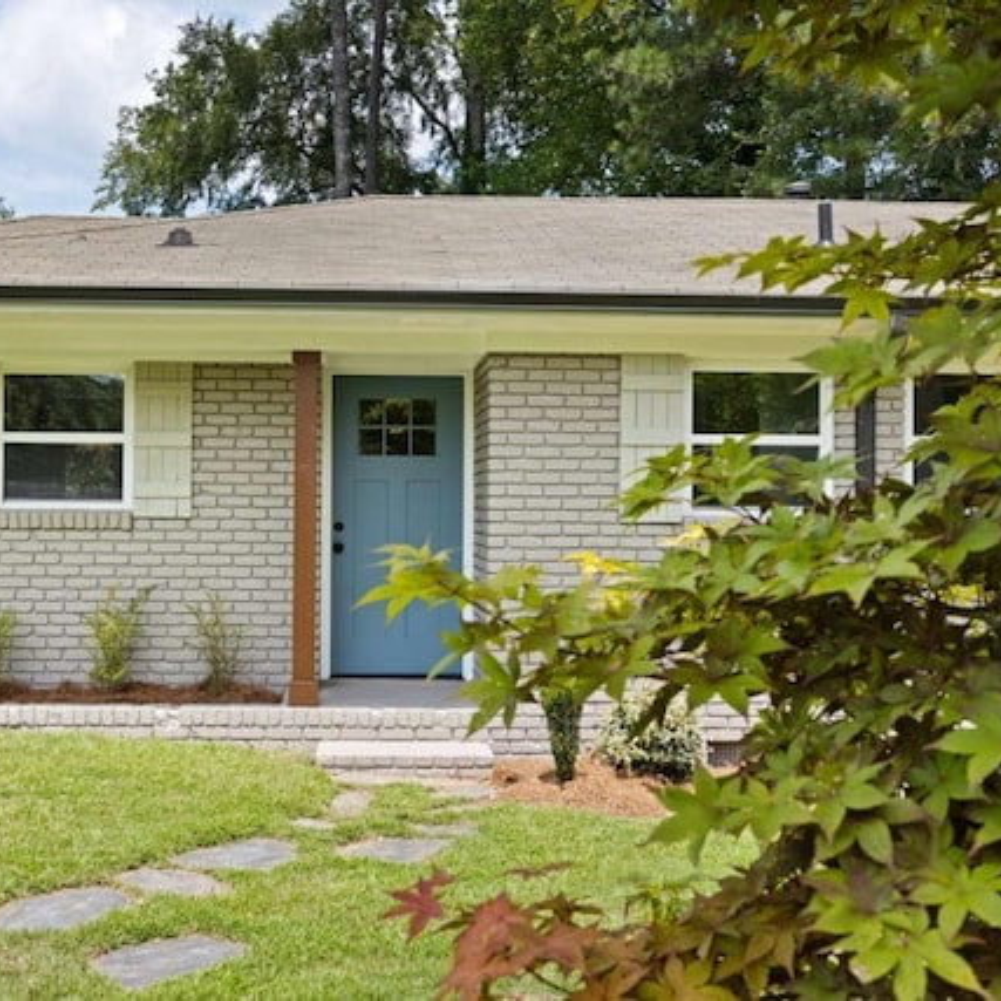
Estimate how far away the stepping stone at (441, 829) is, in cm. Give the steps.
Edges: (416, 829), (475, 827)
True size ≈ 29.4 cm
Apparent size = √((475 - 416)² + (829 - 827)²) = 59 px
Focal length ≈ 1120 px
Depth = focal length · true size / apparent size = 1120 · 29.4 / 59 = 558.1 cm
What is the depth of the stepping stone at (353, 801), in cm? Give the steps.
Edges: (329, 805), (372, 799)
True size ≈ 23.6 cm
Apparent size = √((372 - 329)² + (805 - 799)²) = 43 px
Depth = focal length · true size / apparent size = 1120 · 23.6 / 43 = 614.7 cm
